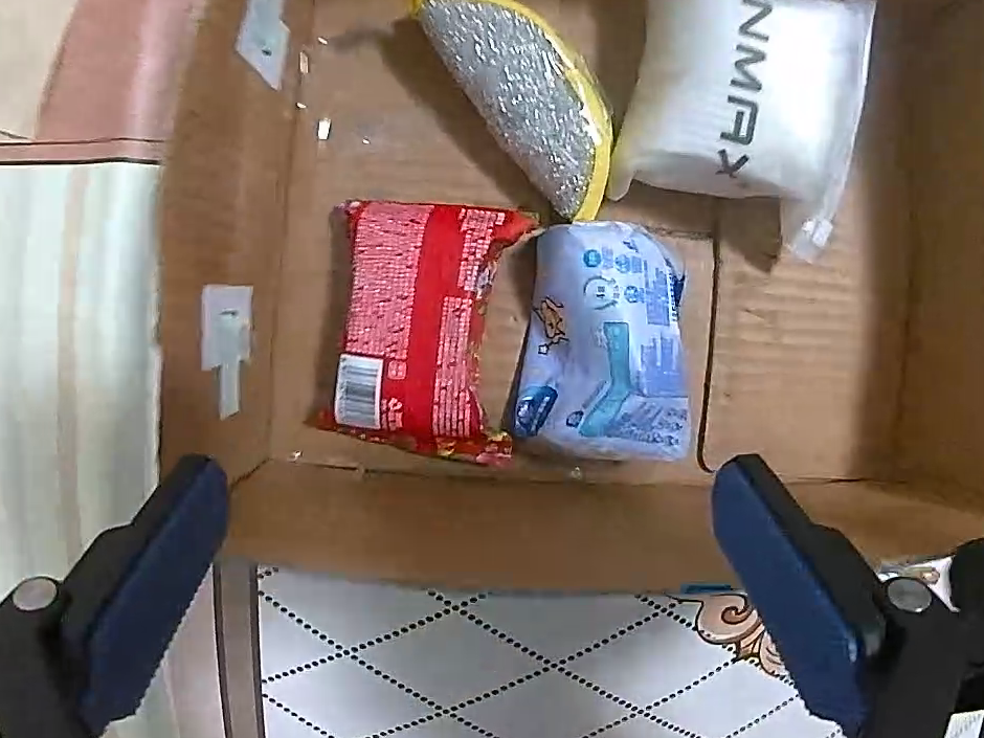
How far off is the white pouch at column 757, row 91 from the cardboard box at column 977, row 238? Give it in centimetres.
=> About 13 centimetres apart.
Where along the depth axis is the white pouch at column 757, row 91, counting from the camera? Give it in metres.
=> Roughly 0.22 metres from the viewpoint.
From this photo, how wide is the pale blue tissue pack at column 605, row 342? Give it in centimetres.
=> Close to 7 centimetres.
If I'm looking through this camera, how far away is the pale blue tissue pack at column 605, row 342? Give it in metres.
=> 0.23 metres, roughly.
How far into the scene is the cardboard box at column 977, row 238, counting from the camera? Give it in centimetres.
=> It's about 23 centimetres away.
